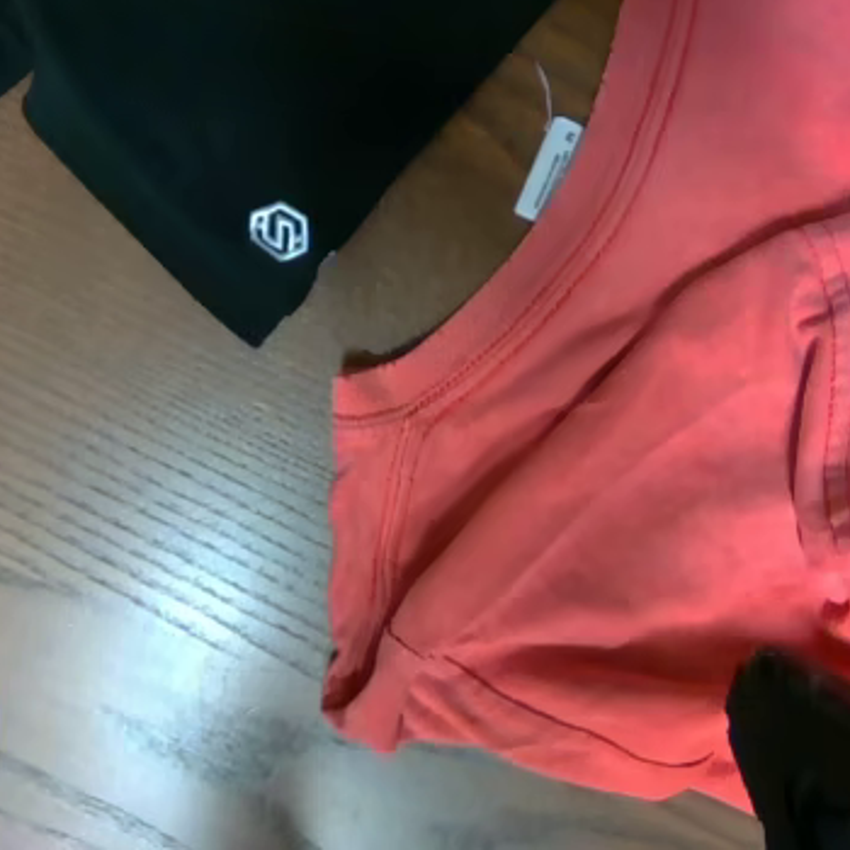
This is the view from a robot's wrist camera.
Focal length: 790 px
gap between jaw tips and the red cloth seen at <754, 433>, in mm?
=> 201 millimeters
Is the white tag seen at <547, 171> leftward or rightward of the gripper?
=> right
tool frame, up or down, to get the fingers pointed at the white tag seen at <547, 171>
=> up
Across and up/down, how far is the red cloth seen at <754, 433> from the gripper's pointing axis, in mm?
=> 125 millimeters to the right, 44 millimeters down
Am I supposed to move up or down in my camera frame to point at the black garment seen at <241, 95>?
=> up
